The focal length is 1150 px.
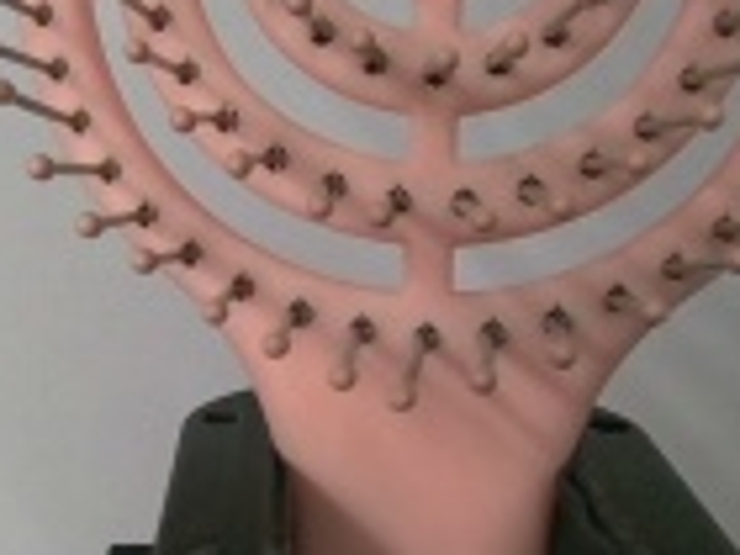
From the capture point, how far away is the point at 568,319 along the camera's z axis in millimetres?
77

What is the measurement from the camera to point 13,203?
8.45 inches

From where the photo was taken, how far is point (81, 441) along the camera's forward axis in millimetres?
195

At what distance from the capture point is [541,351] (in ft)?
0.253

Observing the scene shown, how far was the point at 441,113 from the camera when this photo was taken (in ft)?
0.247

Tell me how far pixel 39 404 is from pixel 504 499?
13.9 centimetres

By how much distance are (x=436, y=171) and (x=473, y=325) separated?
0.40 inches

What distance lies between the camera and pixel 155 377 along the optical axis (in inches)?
7.81

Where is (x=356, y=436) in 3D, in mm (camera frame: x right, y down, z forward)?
(-1, 11, 76)

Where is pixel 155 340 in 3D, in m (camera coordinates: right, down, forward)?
(-0.038, 0.011, 0.201)

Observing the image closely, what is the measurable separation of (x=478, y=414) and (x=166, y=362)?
13.0 cm

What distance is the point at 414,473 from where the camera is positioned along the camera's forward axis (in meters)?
0.076

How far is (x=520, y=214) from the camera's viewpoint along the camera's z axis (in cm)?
7.4
